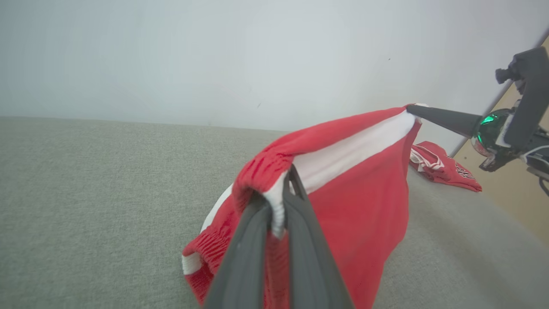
When you look at this picture and think about how far things are from the camera, which would you say is nearer, the spot at pixel [460, 183] or the spot at pixel [96, 68]? -> spot at pixel [96, 68]
What's the camera depth reading for the spot at pixel [447, 281]? Measure in inches. -> 9.4
I need to know: is the spot at pixel [85, 25] over 9 inches from the camera? Answer yes or no. -> Yes.
